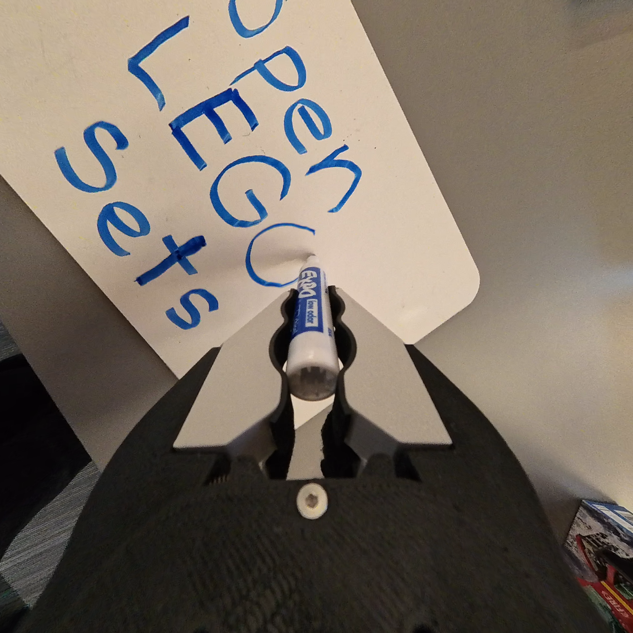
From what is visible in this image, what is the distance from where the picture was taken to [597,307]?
242mm

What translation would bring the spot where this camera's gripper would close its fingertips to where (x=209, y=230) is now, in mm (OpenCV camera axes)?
(-68, -43, 19)

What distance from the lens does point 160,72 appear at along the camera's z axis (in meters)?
0.15

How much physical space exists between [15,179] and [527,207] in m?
0.34

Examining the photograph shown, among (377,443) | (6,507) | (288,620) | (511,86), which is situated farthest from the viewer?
(6,507)

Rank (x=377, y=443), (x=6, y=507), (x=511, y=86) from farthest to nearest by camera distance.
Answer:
1. (x=6, y=507)
2. (x=511, y=86)
3. (x=377, y=443)

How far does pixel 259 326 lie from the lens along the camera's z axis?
4.13 inches

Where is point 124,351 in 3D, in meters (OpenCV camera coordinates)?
(-0.127, 0.023, 0.175)

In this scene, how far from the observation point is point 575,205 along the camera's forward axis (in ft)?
0.73

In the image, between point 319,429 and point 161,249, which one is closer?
point 161,249

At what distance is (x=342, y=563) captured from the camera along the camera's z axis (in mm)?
43

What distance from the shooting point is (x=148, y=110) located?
15.6cm

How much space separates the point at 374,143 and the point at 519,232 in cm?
13.9

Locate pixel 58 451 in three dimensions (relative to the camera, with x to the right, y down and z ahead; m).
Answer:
(-0.487, 0.254, 0.501)

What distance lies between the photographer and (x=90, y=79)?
14.9cm

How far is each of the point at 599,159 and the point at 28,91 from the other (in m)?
0.40

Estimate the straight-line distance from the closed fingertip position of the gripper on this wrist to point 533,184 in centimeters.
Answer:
20.5

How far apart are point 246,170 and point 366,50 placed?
111 millimetres

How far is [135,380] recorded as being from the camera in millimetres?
179

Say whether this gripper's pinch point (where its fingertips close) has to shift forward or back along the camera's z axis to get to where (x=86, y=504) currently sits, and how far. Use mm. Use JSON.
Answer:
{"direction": "back", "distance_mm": 99}

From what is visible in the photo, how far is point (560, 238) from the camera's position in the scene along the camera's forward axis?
0.734 ft

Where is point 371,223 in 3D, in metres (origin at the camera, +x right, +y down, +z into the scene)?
(0.039, -0.067, 0.191)

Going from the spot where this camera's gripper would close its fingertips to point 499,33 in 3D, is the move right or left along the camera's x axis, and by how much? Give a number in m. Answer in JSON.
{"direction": "right", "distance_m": 0.131}

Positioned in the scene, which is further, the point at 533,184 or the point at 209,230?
the point at 533,184

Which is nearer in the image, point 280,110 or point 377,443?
point 377,443

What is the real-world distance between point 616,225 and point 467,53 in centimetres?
19.3

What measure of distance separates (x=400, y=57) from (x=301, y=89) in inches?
2.87
